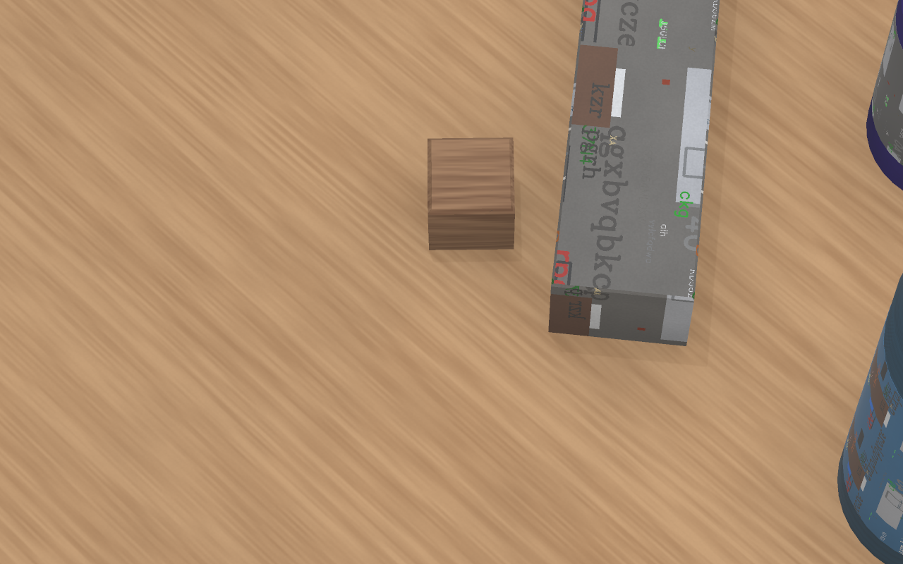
Question: What's the z-distance of the block at column 470, row 193 from the camera? Answer in inches.
Answer: roughly 34.6 in

Question: Give me the range from the camera to the spot at pixel column 864, row 500. Answer in inches.
Answer: roughly 32.7 in

Question: Checking: how far is the spot at pixel column 322, row 467 from my camera right now? Answer in inches.
Answer: roughly 34.2 in

Question: Compute the depth of the spot at pixel column 374, row 545 in camera coordinates. Answer in inches.
Answer: roughly 33.7 in

Question: does the camera sit more than 60 in from the spot at pixel column 575, row 133
Answer: no

Question: Measure the block at column 470, row 193 to the spot at pixel column 374, row 545, straight line. Answer in inches.
Answer: roughly 4.8 in

